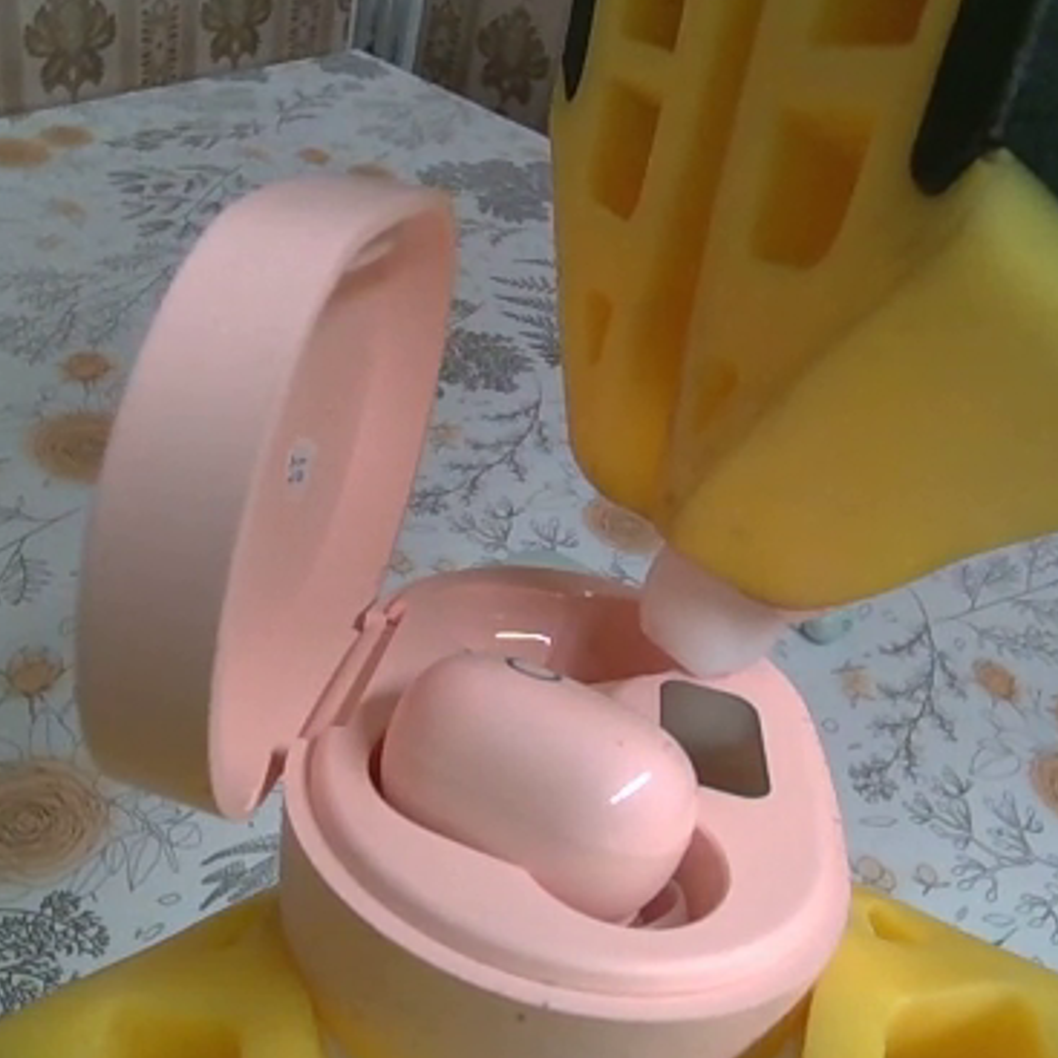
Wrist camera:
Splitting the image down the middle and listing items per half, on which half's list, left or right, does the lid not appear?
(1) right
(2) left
1
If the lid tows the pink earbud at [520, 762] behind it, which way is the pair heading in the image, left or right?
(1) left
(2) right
1
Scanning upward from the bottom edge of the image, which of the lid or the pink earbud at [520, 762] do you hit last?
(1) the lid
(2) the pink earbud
1
